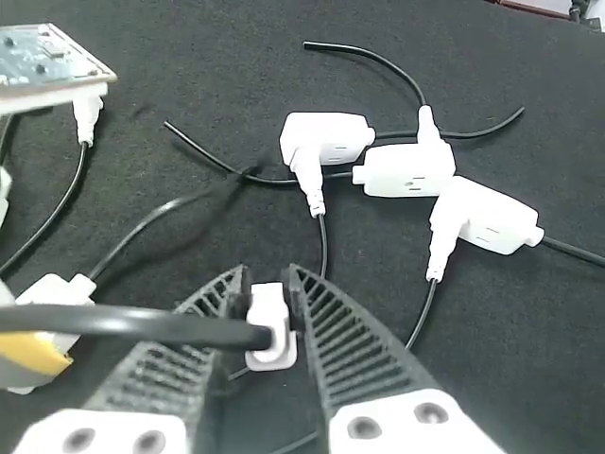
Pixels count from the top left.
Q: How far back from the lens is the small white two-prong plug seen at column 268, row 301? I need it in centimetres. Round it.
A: 12 cm.
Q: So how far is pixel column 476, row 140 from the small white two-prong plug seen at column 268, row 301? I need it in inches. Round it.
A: 9 in.
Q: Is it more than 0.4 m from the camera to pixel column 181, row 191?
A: No.
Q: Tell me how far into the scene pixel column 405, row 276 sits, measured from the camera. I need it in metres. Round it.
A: 0.23 m.
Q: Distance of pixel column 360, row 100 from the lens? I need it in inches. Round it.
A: 12 in.
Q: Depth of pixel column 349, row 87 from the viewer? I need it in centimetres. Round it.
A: 31 cm.
